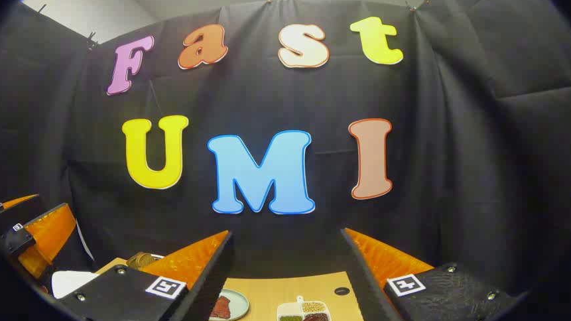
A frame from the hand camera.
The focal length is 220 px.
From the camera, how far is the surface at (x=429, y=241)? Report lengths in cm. 64.5
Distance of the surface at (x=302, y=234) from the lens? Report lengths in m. 0.681
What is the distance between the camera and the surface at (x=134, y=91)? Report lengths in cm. 66.1
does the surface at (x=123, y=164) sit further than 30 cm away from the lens yes
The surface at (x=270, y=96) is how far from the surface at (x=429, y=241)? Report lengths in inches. 34.4
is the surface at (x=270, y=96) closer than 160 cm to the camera yes
